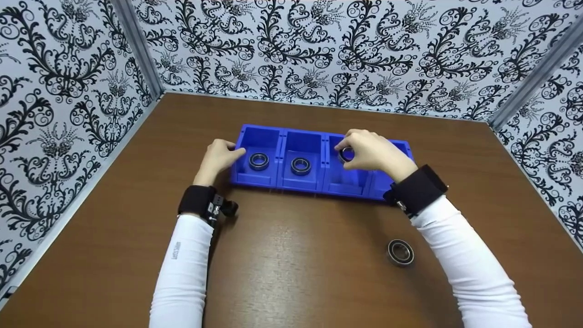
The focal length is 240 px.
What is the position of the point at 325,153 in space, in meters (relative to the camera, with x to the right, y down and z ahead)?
(0.082, -0.026, 0.572)

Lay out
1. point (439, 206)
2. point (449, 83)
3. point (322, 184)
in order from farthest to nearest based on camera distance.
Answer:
point (449, 83), point (322, 184), point (439, 206)

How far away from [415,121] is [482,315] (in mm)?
675

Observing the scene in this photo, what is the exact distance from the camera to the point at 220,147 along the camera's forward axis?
521mm

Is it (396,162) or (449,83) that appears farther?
(449,83)

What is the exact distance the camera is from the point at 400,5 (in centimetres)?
59.4

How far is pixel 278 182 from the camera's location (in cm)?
55.3

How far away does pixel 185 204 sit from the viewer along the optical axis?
1.440 feet

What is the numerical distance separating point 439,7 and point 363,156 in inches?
18.75

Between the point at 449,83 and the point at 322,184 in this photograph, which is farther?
the point at 449,83

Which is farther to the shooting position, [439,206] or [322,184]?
[322,184]

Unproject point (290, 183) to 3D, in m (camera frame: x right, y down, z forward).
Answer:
(-0.003, 0.045, 0.559)

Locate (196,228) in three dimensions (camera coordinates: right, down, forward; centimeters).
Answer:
(-16.4, 11.1, 41.2)

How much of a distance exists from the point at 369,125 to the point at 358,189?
0.344 metres

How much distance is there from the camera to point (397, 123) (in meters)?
0.840

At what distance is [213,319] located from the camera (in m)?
0.396

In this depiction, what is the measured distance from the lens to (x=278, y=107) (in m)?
0.858

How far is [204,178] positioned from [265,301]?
0.816 feet

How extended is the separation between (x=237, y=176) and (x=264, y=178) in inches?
2.47

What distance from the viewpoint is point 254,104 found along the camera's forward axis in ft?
2.825

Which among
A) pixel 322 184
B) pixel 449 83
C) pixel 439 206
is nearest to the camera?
pixel 439 206

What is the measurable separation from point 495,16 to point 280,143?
635 mm

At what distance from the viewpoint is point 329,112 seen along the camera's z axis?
843 millimetres
